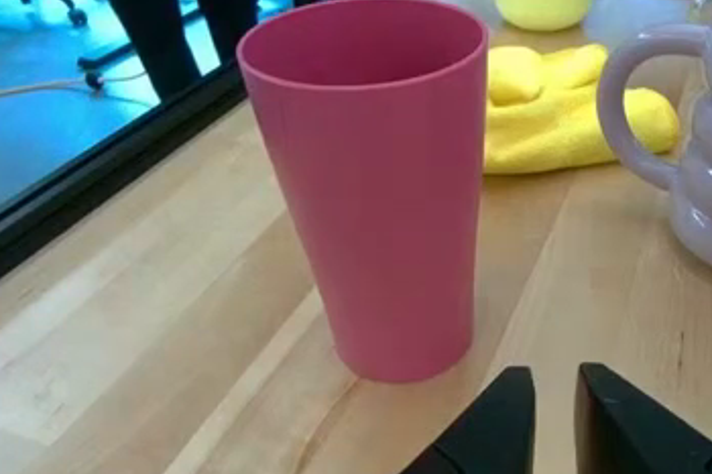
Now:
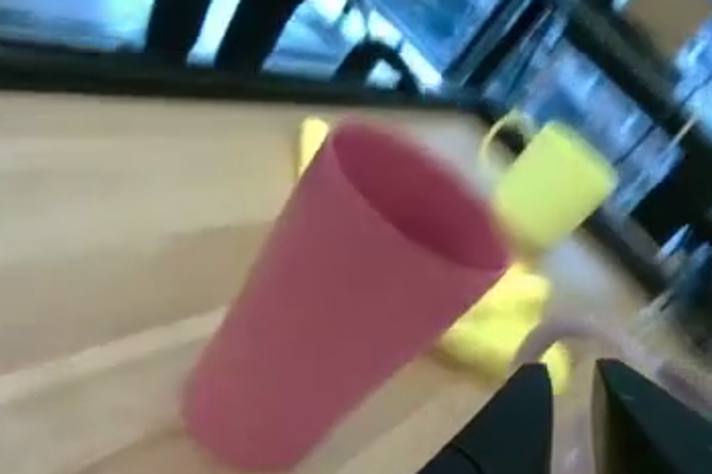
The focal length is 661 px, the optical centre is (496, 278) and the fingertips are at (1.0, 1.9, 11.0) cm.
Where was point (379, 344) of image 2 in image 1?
[433, 194]
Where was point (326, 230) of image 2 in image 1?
[311, 135]
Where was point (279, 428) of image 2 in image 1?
[423, 326]
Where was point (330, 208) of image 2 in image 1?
[298, 115]
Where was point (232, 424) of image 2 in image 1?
[390, 350]
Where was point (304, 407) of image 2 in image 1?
[426, 295]
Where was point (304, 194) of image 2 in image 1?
[265, 120]
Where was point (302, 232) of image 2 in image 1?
[295, 154]
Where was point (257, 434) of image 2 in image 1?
[415, 343]
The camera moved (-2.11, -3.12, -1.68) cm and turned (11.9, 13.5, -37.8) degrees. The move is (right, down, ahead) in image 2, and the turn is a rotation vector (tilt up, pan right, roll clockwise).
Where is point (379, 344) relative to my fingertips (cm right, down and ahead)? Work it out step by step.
Match in image 1: (433, 194)
Lens distortion: small
With the camera's turn undone = (433, 194) rotated by (-11.9, -13.5, 37.8) degrees = (306, 249)
Shift in y = 249 − 344 = -95 px
Pixels from centre = 249 − 278 = -29 px
Depth = (focal length × move down − pixels from centre × move ahead) ÷ shift = (661 × (-3.12) − (-29) × (-1.68)) ÷ (-95) = (-2062.32 − 48.72) ÷ (-95) = -2111.04 ÷ (-95) = 22.2 cm
Right of the camera = (x − centre x) × depth ÷ focal length = (379 − 496) × 22.2 ÷ 661 = -3.9 cm
Down from the camera = (y − centre y) × depth ÷ focal length = (344 − 278) × 22.2 ÷ 661 = 2.2 cm
From the fingertips = (right, down, depth) − fingertips = (-3.9, 2.2, 22.2) − (1.0, 1.9, 11.0) = (-4.9, 0.3, 11.2) cm
Between the fingers? no
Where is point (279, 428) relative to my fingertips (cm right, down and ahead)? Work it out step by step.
Match in image 1: (423, 326)
Lens distortion: small
With the camera's turn undone = (423, 326) rotated by (-11.9, -13.5, 37.8) degrees = (202, 352)
Shift in x = 202 − 279 = -77 px
Pixels from centre = 202 − 496 = -294 px
Depth = (focal length × move right − pixels from centre × move ahead) ÷ shift = (661 × (-2.11) − (-294) × (-1.68)) ÷ (-77) = (-1394.71 − 493.92) ÷ (-77) = -1888.63 ÷ (-77) = 24.5 cm
Right of the camera = (x − centre x) × depth ÷ focal length = (279 − 496) × 24.5 ÷ 661 = -8.0 cm
Down from the camera = (y − centre y) × depth ÷ focal length = (428 − 278) × 24.5 ÷ 661 = 5.6 cm
From the fingertips = (right, down, depth) − fingertips = (-8.0, 5.6, 24.5) − (1.0, 1.9, 11.0) = (-9.0, 3.7, 13.5) cm
Between the fingers? no
